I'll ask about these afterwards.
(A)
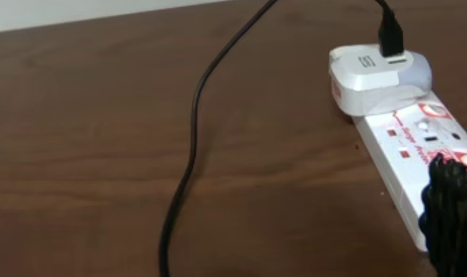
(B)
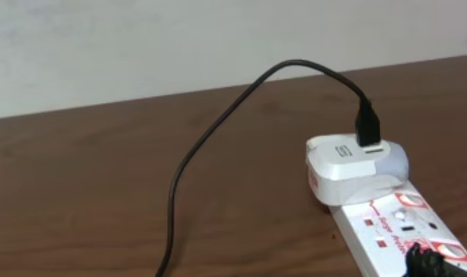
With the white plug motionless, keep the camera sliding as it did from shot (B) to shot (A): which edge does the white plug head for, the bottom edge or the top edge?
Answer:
the top edge
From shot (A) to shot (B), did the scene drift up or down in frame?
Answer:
down
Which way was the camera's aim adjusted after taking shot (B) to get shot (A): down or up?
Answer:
down
